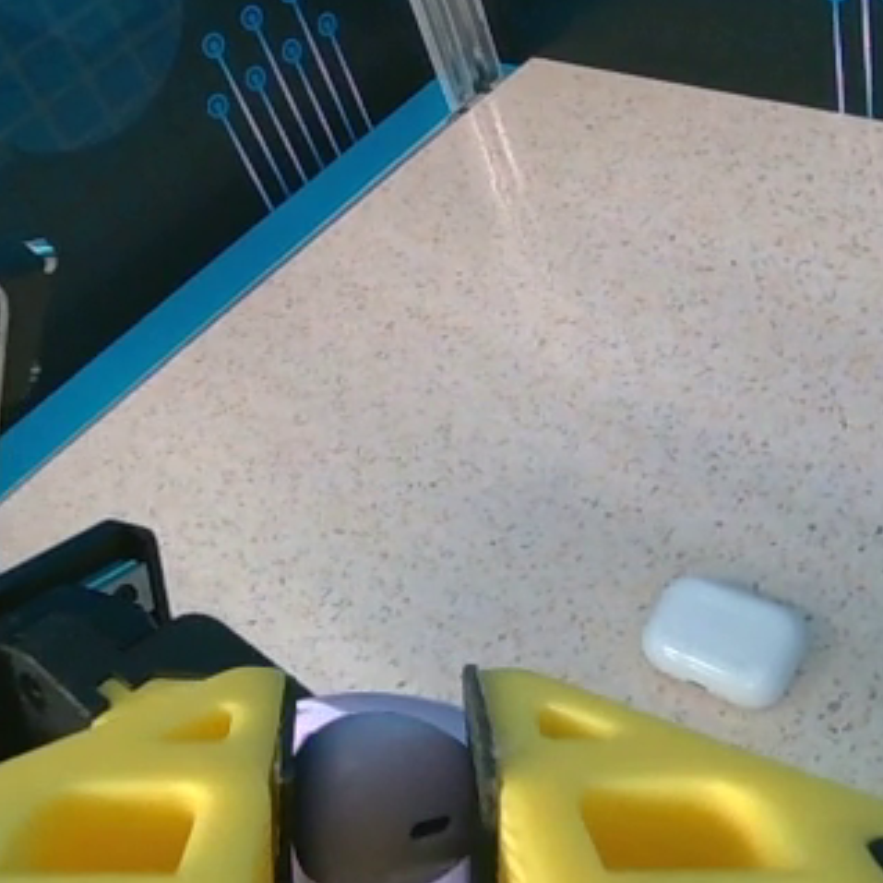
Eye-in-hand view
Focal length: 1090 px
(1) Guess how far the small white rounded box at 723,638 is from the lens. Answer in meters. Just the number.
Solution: 0.426
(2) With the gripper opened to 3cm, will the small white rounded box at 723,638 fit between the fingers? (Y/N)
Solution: N
